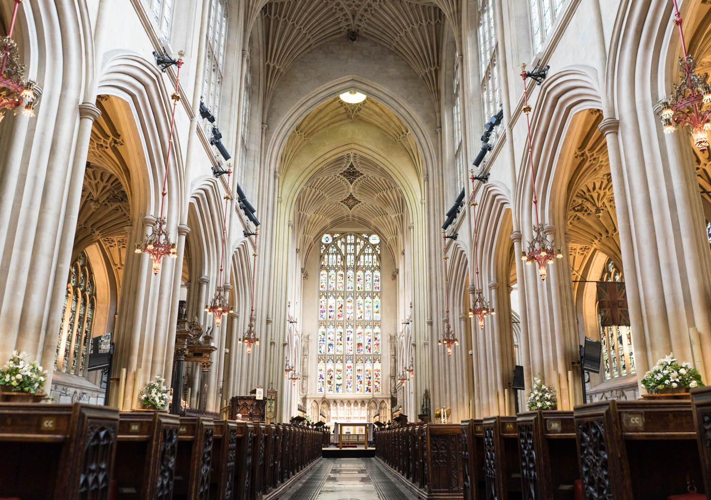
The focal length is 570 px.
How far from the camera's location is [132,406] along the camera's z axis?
1078 centimetres

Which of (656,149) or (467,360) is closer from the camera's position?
(656,149)

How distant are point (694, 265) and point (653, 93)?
2.59 meters

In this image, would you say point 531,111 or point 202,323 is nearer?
point 531,111

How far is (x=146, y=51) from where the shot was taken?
11000 mm

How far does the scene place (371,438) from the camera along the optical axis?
42.2 m

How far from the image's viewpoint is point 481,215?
16.9 m

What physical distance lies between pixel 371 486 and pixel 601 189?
10.9 metres

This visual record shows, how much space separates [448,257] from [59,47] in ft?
55.6

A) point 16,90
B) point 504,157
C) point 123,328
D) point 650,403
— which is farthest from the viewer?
point 504,157

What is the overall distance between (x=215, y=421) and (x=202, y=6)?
454 inches

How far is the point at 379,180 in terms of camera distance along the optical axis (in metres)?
36.9

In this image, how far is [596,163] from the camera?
1348 centimetres

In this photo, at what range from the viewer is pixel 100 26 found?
8867 millimetres

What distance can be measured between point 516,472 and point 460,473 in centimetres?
358

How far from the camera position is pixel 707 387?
2.62 metres

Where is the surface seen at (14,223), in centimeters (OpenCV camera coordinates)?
(-419, -33, 706)

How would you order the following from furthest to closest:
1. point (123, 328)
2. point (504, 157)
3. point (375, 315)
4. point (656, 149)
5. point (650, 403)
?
point (375, 315)
point (504, 157)
point (123, 328)
point (656, 149)
point (650, 403)

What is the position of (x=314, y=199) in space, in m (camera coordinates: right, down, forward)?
(-2.80, -3.46, 39.22)

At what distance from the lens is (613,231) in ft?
63.2

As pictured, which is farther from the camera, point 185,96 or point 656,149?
point 185,96

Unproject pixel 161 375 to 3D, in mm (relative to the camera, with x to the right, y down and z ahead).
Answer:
(-3905, 2517, 11562)

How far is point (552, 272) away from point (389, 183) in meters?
24.8
